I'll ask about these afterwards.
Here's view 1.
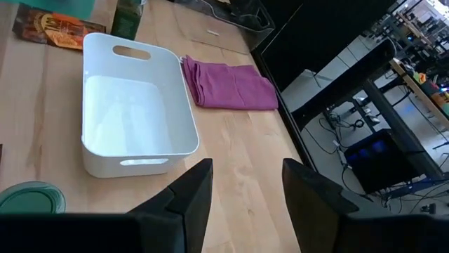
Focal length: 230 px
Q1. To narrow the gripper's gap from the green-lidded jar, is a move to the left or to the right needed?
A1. left

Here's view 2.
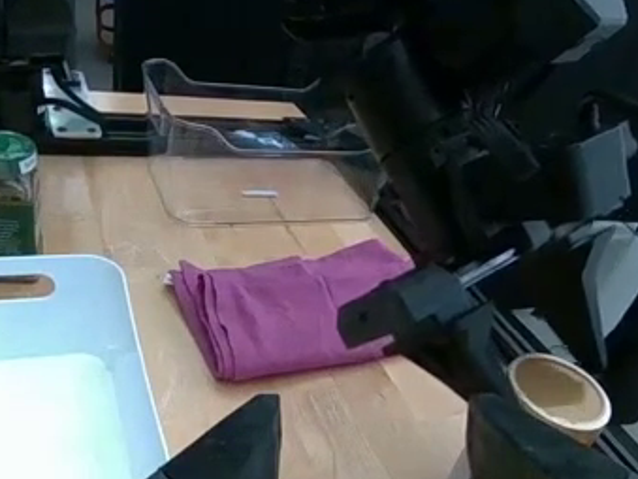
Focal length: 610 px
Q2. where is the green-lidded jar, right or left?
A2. left

